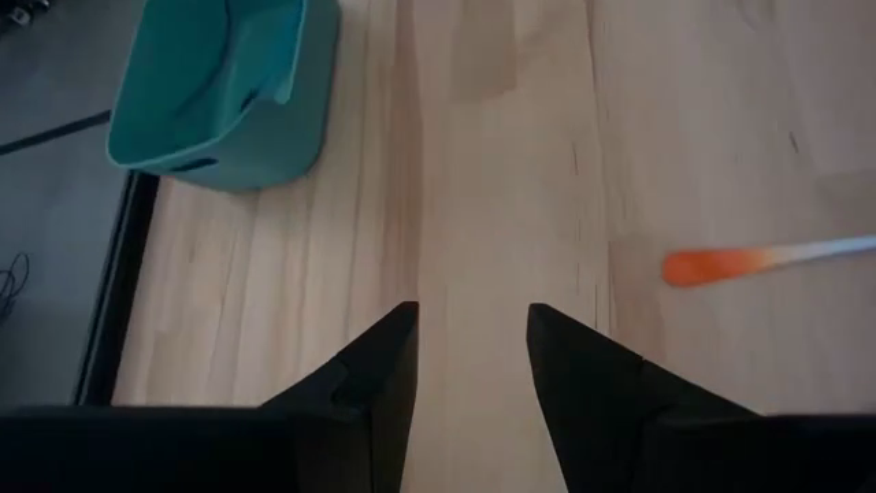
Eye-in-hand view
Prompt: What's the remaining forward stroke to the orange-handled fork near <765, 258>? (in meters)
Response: Around 0.091 m to go.

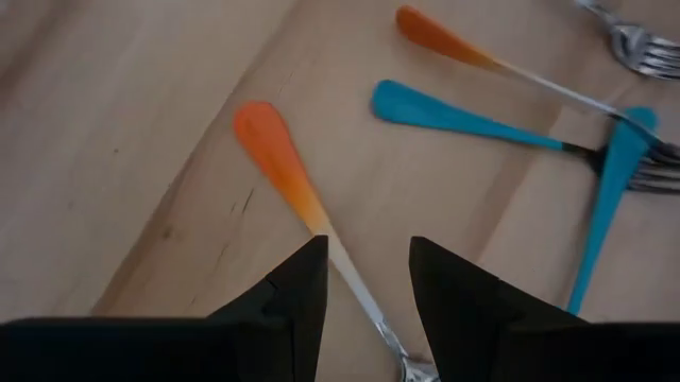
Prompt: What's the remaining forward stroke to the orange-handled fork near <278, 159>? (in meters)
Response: Around 0.051 m to go.

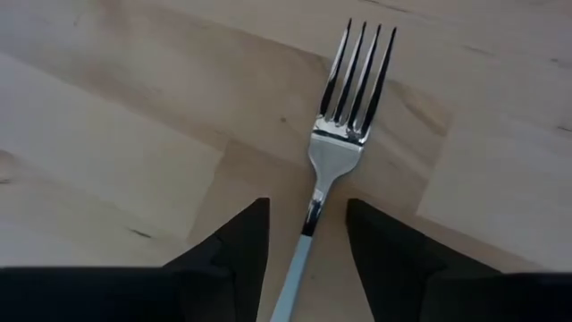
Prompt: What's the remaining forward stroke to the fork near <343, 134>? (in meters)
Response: Around 0.012 m to go.

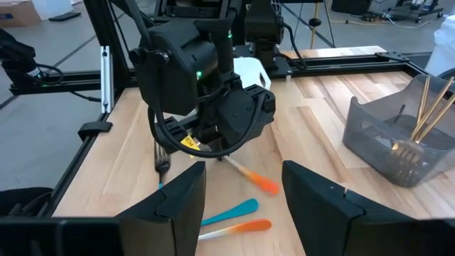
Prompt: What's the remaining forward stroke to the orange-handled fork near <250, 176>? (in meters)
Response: Around 0.205 m to go.

